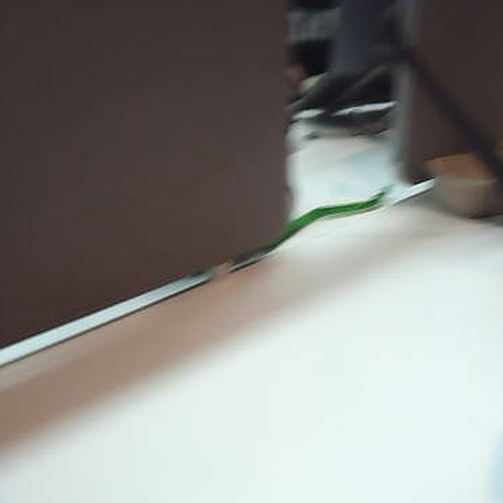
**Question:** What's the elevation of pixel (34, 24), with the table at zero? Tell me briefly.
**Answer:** Its height is 25 centimetres.

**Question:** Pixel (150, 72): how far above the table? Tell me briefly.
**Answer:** Its height is 21 centimetres.

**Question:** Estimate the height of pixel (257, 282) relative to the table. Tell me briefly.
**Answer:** It's 0 centimetres up.

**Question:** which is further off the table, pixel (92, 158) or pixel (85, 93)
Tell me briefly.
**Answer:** Pixel (85, 93) is higher.

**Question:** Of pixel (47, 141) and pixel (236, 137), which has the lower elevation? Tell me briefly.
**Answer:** It's pixel (236, 137).

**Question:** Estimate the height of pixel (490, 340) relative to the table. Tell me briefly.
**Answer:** Its height is 0 centimetres.

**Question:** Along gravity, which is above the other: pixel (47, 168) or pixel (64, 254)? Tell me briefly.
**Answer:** Pixel (47, 168) is higher.

